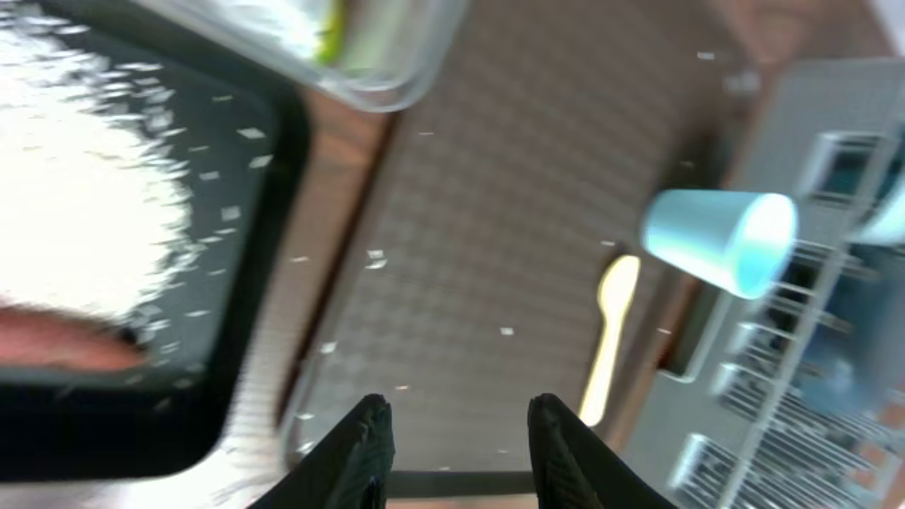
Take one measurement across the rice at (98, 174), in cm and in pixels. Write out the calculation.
True size ≈ 11.3 cm
Edges: (98, 55), (98, 318)
Apparent size = 318 - 55 = 263 px
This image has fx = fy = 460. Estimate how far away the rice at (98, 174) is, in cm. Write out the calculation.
Depth = focal length · true size / apparent size = 460 · 11.3 / 263 = 19.8 cm
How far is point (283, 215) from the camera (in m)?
0.216
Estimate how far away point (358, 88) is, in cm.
23.6
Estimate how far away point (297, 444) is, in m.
0.278
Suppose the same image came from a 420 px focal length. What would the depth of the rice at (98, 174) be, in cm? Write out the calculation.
Depth = focal length · true size / apparent size = 420 · 11.3 / 263 = 18.0 cm
